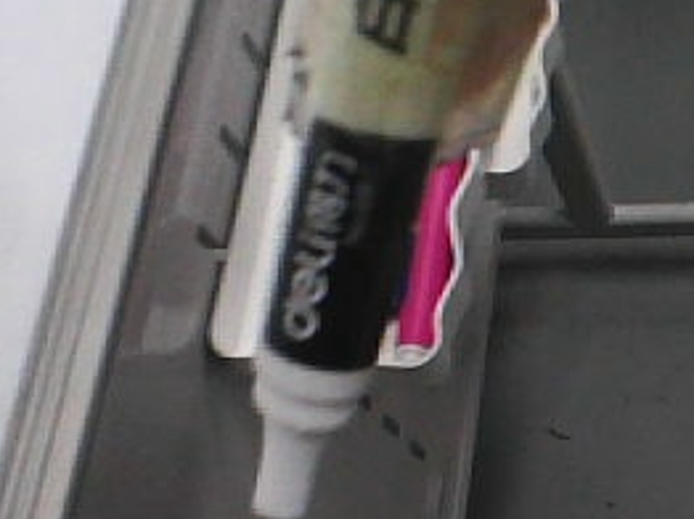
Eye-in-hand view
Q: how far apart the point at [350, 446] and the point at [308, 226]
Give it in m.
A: approximately 0.448m
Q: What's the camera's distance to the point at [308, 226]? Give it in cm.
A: approximately 14.6cm
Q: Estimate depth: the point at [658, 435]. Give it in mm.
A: approximately 1099mm
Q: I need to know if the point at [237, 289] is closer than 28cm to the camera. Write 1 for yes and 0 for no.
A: 0
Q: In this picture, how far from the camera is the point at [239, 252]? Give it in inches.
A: approximately 18.6in
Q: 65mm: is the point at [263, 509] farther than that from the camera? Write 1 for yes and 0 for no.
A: 1
